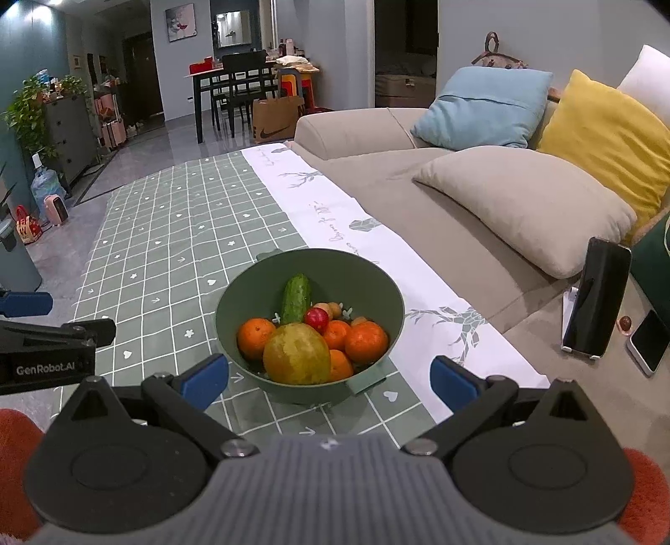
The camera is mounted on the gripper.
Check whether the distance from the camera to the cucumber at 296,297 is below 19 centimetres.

nope

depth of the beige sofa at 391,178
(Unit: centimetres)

74.9 centimetres

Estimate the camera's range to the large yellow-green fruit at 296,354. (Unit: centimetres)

26.3 centimetres

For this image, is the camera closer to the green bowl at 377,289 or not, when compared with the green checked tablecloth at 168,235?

yep

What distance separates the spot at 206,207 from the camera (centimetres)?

67.1 centimetres

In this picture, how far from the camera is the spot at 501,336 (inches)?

14.6 inches

